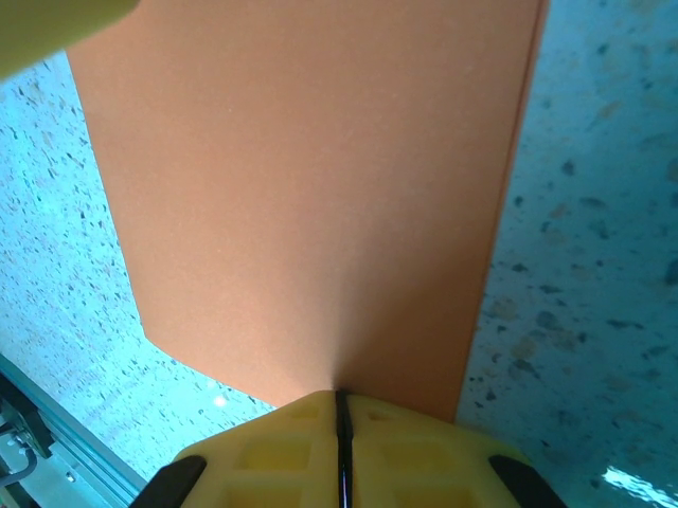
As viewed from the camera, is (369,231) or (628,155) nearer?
(628,155)

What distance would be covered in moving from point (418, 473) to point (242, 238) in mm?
54

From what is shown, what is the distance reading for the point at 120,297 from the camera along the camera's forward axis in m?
0.14

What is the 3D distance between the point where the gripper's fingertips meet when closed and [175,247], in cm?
5.6

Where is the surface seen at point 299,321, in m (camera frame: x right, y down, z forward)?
(-0.009, 0.013, 0.087)

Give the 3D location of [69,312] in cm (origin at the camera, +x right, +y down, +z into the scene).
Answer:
(-11.3, 2.3, 17.1)

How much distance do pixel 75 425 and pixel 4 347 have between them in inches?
2.98

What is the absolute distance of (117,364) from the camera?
168 mm

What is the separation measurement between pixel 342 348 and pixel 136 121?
6.4cm

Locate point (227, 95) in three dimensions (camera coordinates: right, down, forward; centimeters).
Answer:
(-1.9, -2.8, 7.0)

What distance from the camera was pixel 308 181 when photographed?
0.225ft

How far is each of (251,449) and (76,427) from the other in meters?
0.28

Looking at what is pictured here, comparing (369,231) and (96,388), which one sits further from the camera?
(96,388)

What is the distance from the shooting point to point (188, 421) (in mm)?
152

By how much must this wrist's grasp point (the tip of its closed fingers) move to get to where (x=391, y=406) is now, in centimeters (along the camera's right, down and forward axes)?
(0.8, -0.6, -1.3)

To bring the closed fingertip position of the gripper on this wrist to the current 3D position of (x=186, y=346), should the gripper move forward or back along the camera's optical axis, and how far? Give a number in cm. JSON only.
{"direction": "forward", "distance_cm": 2.9}

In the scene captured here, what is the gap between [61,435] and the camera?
313 mm

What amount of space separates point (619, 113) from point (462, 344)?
0.04 m

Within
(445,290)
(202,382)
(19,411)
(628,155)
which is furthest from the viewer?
(19,411)

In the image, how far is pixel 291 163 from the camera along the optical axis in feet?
0.23

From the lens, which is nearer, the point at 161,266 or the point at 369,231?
the point at 369,231

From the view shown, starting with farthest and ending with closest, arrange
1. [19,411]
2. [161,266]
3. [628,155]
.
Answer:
[19,411]
[161,266]
[628,155]

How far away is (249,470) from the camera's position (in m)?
0.06

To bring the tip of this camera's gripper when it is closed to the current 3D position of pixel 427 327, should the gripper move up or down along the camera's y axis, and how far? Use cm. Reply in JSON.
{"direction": "up", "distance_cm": 2.3}

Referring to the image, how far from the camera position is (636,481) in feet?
0.20

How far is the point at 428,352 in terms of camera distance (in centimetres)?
7.2
